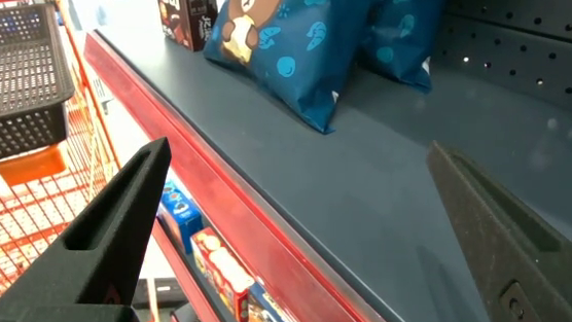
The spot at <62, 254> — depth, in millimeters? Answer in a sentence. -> Looking through the camera, the spot at <62, 254> is about 74 mm away.
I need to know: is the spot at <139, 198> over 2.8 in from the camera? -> yes
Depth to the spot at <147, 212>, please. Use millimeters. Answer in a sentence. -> The distance between the lens and the spot at <147, 212> is 101 mm.
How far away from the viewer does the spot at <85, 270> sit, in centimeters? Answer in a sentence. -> The z-distance from the camera to the spot at <85, 270> is 7.1 cm.
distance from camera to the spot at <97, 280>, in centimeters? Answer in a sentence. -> The spot at <97, 280> is at a depth of 7.2 cm.
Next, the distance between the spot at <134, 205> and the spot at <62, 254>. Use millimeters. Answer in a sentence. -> Between the spot at <134, 205> and the spot at <62, 254>, the distance is 22 mm.
